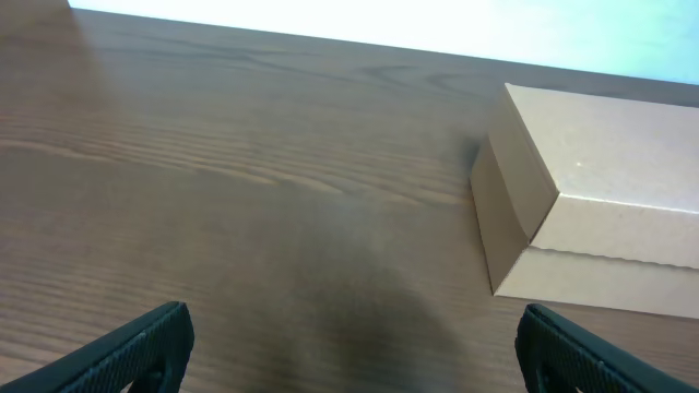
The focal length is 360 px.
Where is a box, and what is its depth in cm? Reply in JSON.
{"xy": [585, 174], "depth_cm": 19.8}
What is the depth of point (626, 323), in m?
0.252
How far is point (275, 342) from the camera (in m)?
0.224
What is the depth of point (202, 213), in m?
0.296
